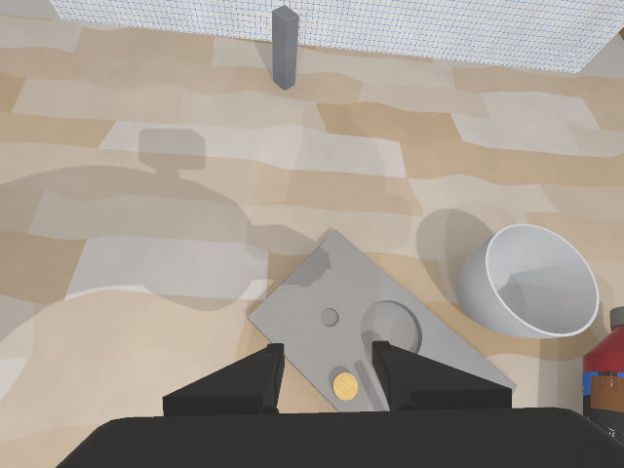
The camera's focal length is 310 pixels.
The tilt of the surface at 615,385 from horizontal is 73 degrees.
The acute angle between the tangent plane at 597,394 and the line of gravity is 5 degrees.
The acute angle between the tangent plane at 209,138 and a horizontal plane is 0 degrees.
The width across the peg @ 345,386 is 1.5 centimetres.
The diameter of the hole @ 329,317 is 1.3 centimetres.
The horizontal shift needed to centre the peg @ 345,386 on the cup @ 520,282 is 13.3 centimetres.
